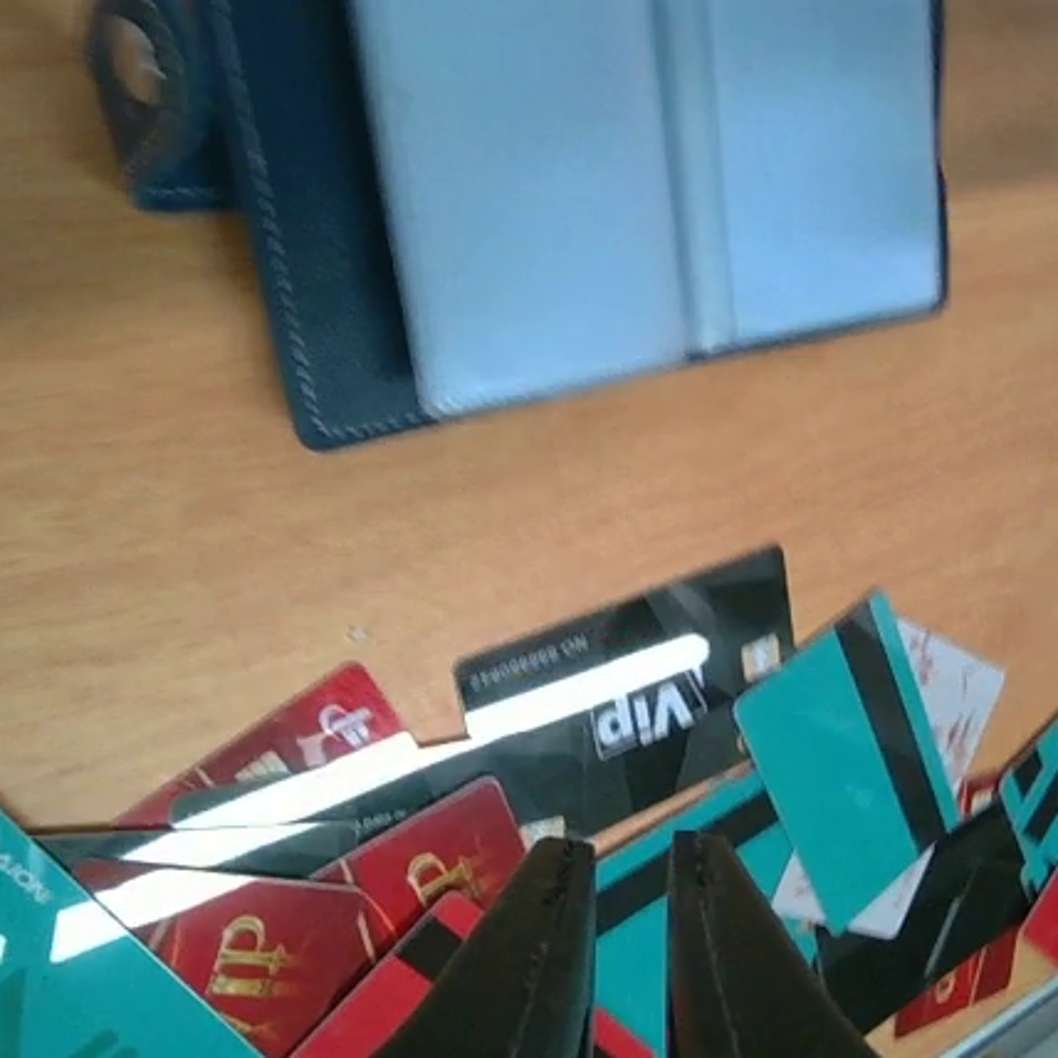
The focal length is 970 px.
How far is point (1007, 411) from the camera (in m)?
0.263
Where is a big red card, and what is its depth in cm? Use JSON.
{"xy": [461, 844], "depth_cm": 20.5}
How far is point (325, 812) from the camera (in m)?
0.190
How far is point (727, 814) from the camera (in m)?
0.242
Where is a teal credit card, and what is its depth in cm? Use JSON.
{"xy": [8, 1017], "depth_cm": 16.7}
